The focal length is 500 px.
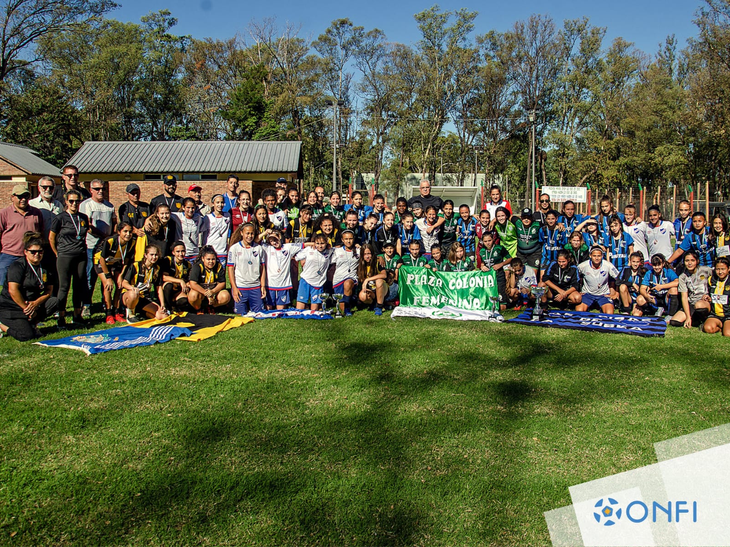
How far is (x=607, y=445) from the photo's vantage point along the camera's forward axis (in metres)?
3.84

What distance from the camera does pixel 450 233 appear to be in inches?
361

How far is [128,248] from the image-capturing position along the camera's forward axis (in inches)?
296

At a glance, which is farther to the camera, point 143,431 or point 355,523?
point 143,431

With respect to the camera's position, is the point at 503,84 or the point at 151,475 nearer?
the point at 151,475

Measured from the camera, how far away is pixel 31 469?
11.3 feet

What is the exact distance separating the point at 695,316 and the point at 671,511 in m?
5.44

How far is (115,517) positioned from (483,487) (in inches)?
90.3

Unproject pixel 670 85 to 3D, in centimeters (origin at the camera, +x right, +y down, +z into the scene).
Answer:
(2154, -1326, 3560)

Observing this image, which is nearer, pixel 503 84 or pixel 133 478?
pixel 133 478

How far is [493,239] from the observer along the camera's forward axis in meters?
8.77

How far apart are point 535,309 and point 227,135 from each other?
43.9 meters

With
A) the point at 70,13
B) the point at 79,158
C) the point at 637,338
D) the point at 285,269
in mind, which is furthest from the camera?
the point at 70,13

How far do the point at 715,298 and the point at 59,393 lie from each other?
8.47 meters

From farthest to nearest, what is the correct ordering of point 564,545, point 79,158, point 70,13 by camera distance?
point 70,13 > point 79,158 > point 564,545

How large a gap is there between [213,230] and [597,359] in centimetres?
605

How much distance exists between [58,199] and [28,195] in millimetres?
969

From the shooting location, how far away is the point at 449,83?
43.7 metres

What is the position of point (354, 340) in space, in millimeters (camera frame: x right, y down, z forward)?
(-135, 859, 6465)

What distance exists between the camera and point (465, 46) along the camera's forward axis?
43.1 m

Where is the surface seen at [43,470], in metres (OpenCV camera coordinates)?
(-2.19, 1.34, 3.44)

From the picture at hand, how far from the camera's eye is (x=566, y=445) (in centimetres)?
383

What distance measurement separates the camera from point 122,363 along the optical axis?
5.41 meters
